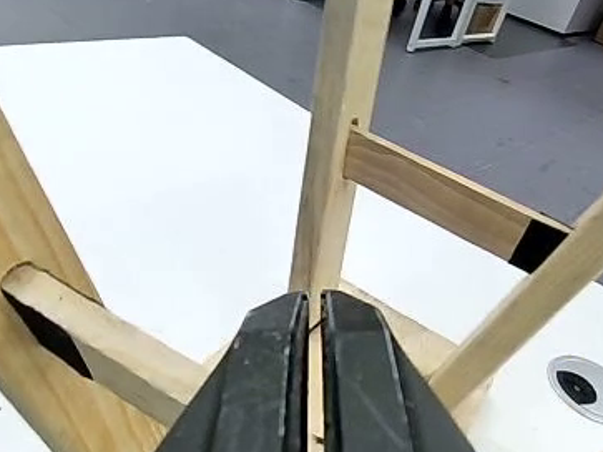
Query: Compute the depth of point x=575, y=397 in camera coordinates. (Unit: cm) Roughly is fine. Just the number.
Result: 34
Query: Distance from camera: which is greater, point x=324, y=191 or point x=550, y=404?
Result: point x=550, y=404
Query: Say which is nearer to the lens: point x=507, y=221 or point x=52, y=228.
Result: point x=52, y=228
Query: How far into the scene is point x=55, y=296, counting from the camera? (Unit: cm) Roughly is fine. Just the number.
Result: 14
